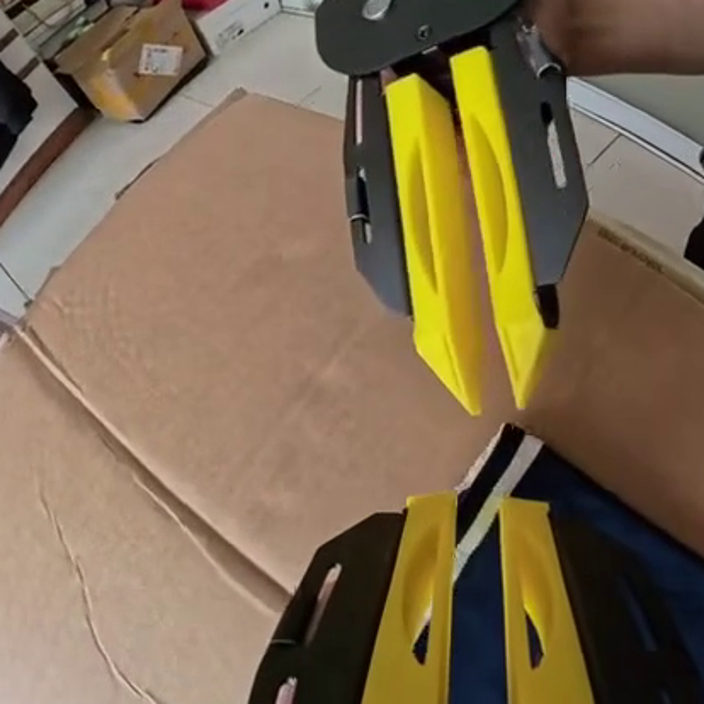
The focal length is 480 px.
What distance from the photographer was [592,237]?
0.36 metres

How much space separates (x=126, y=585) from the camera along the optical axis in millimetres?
335

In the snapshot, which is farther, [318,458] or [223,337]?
[223,337]

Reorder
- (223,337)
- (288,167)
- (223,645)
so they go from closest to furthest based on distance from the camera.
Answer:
(223,645) → (223,337) → (288,167)

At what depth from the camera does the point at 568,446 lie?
297 mm

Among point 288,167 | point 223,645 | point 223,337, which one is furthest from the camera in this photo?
point 288,167

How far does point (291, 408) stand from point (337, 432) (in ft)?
0.13

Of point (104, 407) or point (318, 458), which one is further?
point (104, 407)

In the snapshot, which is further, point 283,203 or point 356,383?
point 283,203

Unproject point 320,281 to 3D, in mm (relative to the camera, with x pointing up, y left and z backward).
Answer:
(56, 26, -391)

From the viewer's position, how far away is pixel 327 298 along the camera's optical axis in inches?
15.06

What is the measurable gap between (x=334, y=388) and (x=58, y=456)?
263mm

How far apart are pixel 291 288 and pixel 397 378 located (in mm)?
118

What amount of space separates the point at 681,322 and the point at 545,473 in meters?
0.17

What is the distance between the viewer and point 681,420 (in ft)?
0.94

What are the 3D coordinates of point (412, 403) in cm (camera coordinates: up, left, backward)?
(-3.5, -4.1, -33.3)

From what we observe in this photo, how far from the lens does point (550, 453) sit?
11.61 inches

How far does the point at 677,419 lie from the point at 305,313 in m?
0.29

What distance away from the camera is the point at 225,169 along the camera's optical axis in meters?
0.47

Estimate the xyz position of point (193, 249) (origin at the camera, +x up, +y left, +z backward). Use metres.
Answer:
(0.097, 0.144, -0.439)

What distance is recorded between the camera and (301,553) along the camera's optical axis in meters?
0.31

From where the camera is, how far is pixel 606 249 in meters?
0.35

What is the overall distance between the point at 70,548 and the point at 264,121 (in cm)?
43.8
